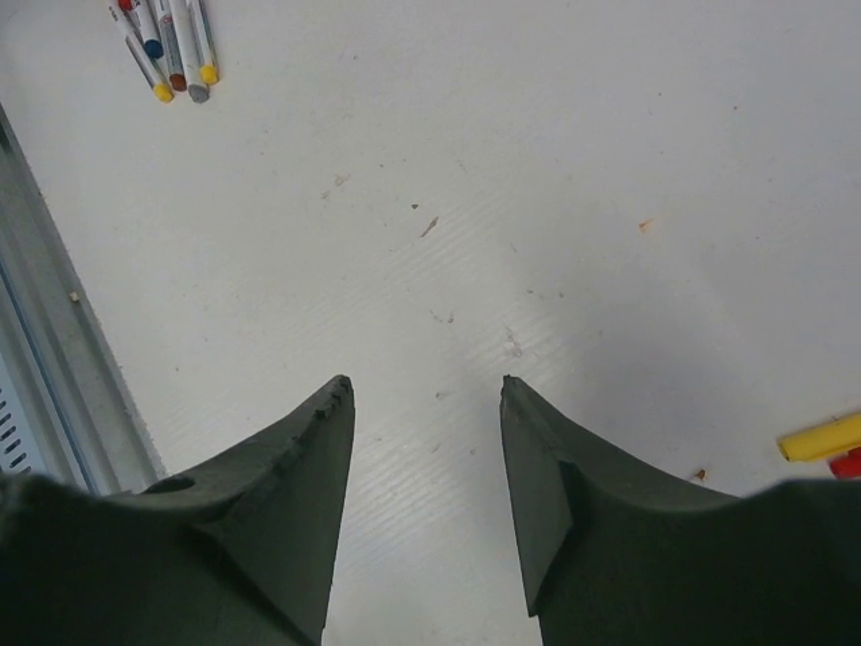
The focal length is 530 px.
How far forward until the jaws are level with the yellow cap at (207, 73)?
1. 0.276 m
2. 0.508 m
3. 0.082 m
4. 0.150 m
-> 1
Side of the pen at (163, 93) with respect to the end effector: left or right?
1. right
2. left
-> 2
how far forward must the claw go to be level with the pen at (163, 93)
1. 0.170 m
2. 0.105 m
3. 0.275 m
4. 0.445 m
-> 3
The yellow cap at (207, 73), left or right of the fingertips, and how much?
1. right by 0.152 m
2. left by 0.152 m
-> 2
